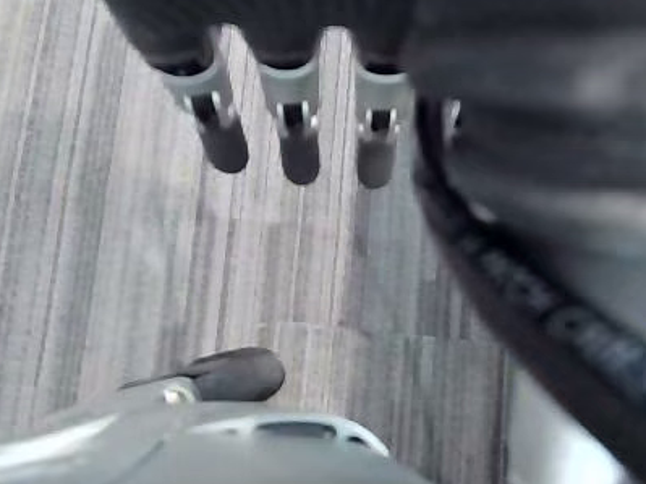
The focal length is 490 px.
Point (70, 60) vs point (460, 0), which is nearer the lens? point (460, 0)
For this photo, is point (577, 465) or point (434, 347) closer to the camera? point (577, 465)
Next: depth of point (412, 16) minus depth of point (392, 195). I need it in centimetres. roughly -54.2 centimeters
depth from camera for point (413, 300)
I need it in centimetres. roughly 60.3 centimeters
